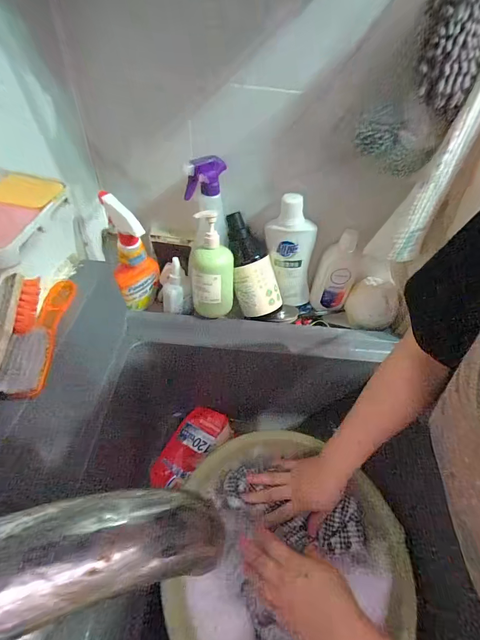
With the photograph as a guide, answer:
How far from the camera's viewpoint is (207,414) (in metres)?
0.66

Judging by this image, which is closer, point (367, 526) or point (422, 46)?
point (422, 46)

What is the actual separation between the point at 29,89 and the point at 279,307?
0.50m

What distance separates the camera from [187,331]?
0.59 meters

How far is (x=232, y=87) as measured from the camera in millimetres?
440

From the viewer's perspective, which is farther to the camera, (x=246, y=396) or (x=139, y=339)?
(x=246, y=396)

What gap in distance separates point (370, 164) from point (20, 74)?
1.760ft

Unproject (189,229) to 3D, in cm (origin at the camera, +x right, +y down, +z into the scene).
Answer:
(-10.3, -18.4, 62.3)

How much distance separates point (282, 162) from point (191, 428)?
553mm

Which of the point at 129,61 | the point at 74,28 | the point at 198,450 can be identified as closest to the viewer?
the point at 74,28

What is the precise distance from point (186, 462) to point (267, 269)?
0.42 metres

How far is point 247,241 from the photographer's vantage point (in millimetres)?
592

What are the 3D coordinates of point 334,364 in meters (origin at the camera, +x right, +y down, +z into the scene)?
(0.183, 0.086, 0.592)

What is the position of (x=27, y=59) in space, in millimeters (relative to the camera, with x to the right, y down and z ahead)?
(-264, -325, 382)

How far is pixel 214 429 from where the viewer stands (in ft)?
2.14

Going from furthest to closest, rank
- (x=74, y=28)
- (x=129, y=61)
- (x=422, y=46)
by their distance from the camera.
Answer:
(x=129, y=61) → (x=74, y=28) → (x=422, y=46)

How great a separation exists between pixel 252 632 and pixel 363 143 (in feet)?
2.26

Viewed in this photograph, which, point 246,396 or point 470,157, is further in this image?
point 246,396

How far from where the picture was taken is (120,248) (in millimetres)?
506

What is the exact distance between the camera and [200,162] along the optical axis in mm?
486

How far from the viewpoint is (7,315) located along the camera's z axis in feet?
1.13

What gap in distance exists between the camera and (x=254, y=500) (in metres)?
0.53

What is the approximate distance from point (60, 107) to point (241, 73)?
1.009ft
